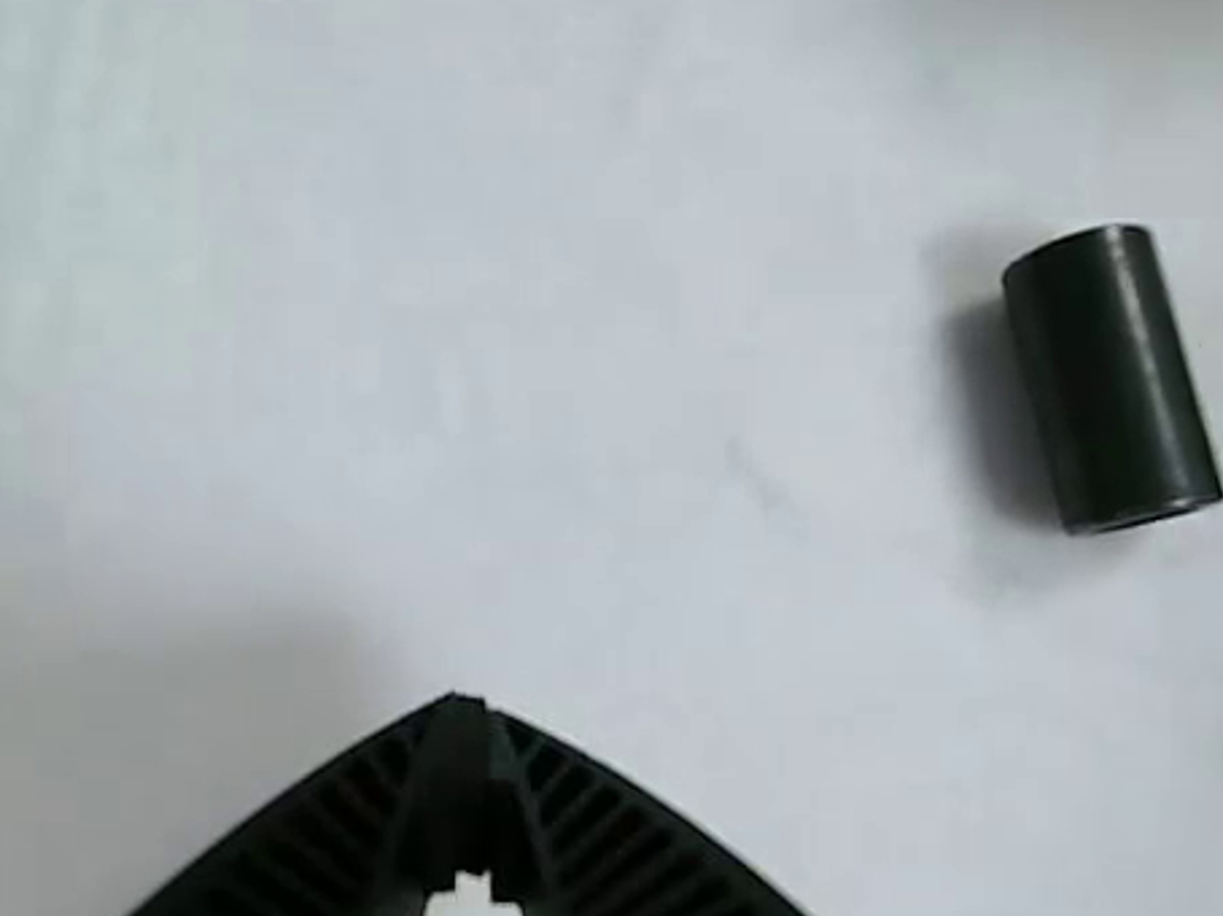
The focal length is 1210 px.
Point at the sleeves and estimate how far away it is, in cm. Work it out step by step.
Pixel: (1116, 381)
Edges: (1066, 235), (1146, 520)
Size in the image = sqrt((1146 - 1066)^2 + (520 - 235)^2) = 296 px
Real size ≈ 3.5 cm
Distance from the camera = focal length * real size / size in the image = 1210 * 3.5 / 296 = 14.3 cm
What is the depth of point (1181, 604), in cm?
15.5
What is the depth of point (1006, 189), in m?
0.16
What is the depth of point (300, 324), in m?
0.16
